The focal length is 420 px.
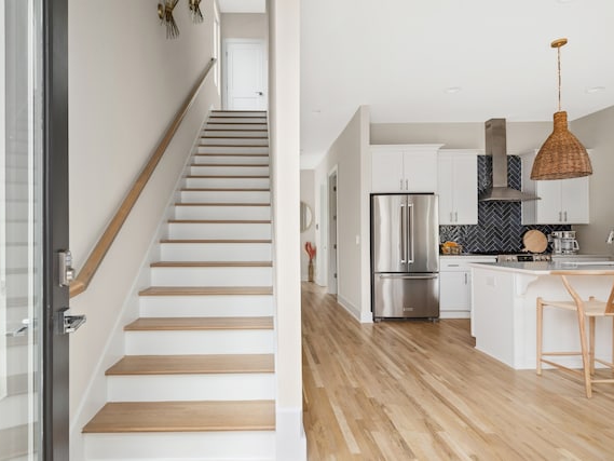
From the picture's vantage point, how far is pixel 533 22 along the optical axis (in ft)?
10.9

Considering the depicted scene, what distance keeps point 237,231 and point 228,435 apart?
6.07ft

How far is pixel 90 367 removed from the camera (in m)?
2.05

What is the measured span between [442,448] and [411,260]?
360cm

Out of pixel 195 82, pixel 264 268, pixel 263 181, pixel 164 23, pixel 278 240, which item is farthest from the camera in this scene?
pixel 195 82

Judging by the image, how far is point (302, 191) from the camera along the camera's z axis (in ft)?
35.3

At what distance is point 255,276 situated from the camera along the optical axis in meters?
3.02

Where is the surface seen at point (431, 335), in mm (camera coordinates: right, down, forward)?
(1425, 1201, 4859)

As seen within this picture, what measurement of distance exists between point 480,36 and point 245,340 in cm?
311

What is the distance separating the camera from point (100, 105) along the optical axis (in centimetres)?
225

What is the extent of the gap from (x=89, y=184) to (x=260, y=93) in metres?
6.38

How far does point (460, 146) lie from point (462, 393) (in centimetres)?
433

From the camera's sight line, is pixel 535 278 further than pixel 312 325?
No

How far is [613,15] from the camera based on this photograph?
3.22 m

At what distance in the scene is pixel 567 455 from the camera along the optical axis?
2.14 m

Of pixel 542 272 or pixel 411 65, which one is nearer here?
pixel 542 272

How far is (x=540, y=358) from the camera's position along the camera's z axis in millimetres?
3499

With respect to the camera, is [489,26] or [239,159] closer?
[489,26]

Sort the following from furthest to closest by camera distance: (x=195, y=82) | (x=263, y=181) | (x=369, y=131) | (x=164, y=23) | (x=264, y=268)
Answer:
(x=369, y=131)
(x=195, y=82)
(x=263, y=181)
(x=164, y=23)
(x=264, y=268)

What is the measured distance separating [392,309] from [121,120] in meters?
4.19

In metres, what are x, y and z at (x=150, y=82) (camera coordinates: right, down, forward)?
(-1.16, -1.10, 3.18)

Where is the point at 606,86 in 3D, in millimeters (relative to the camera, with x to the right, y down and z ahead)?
(3404, -1628, 4781)

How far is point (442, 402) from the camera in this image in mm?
2829
